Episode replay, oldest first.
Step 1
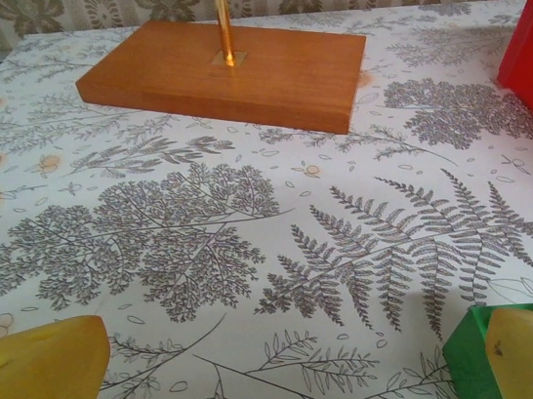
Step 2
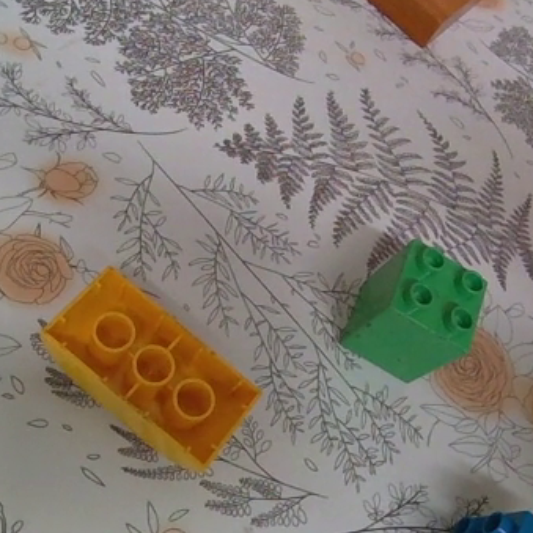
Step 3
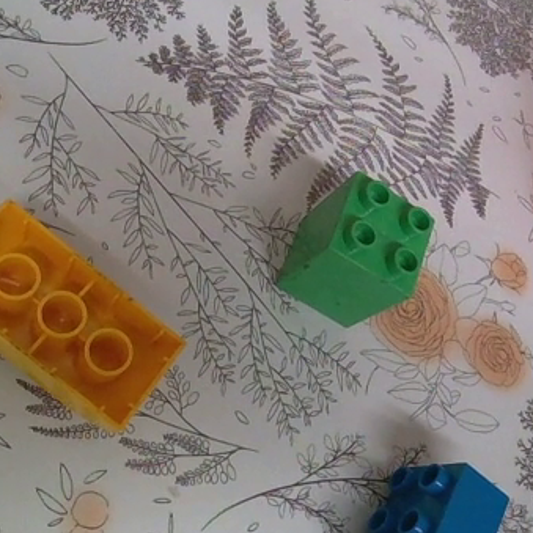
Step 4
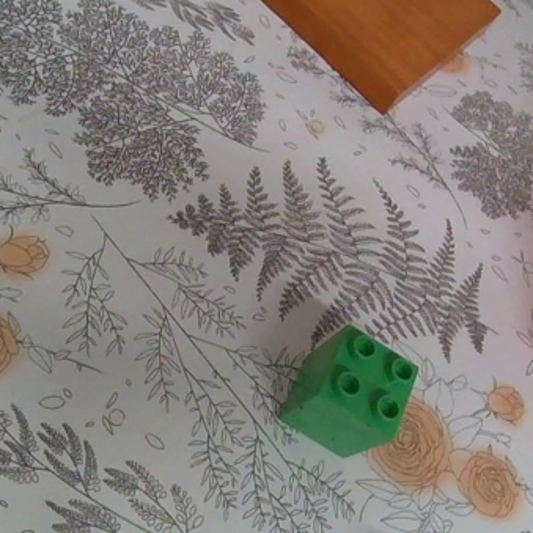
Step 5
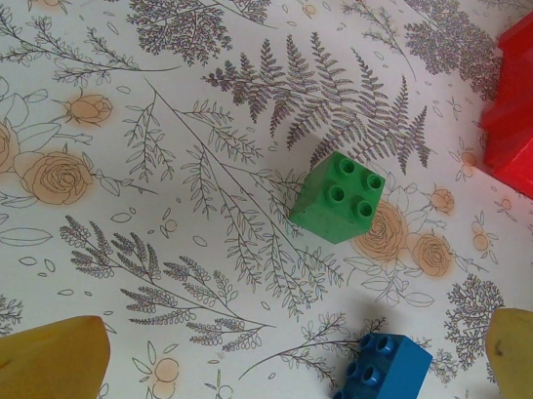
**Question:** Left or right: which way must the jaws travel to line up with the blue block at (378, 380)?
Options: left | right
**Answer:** right

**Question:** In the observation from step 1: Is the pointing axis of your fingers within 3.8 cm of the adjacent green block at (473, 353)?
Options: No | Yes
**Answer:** No

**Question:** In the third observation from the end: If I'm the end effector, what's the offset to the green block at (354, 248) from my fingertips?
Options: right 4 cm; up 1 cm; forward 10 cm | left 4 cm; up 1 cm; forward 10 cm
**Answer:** right 4 cm; up 1 cm; forward 10 cm

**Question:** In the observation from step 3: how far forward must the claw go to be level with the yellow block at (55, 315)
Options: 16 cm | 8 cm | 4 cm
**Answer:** 8 cm

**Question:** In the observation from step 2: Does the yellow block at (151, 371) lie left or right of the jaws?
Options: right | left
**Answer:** left

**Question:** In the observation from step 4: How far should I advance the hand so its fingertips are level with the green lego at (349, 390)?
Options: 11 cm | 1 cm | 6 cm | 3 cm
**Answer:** 11 cm

